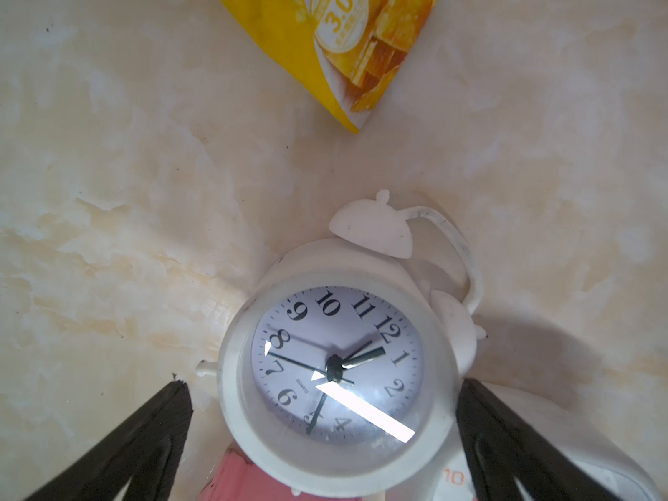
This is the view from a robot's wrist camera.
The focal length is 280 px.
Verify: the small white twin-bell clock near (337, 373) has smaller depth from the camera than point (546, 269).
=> Yes.
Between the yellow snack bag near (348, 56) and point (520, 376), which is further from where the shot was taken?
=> point (520, 376)
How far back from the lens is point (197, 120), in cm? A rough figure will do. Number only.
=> 12
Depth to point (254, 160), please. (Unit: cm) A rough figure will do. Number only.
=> 12
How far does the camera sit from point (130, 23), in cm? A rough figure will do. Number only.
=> 11
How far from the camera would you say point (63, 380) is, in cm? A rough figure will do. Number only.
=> 15
